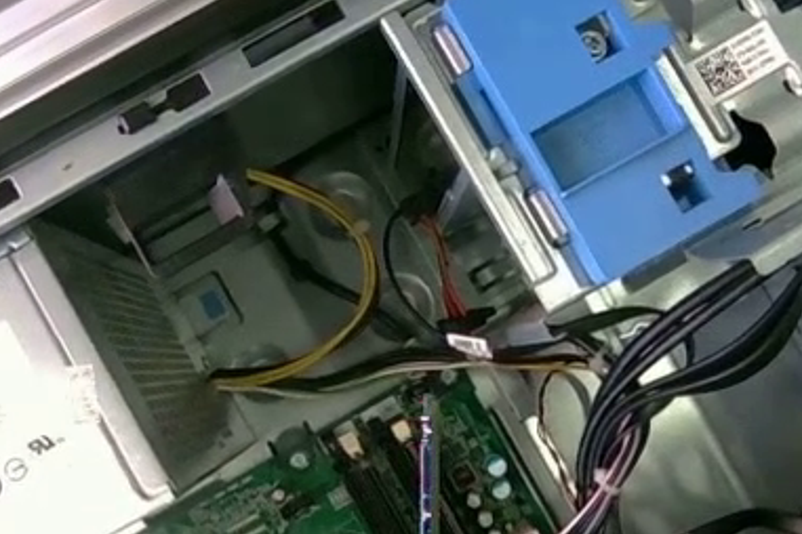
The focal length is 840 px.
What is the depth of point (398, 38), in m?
0.21
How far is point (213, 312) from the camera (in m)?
0.36
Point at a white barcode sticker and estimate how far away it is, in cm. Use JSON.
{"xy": [752, 53], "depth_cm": 21.3}
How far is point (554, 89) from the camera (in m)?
0.20
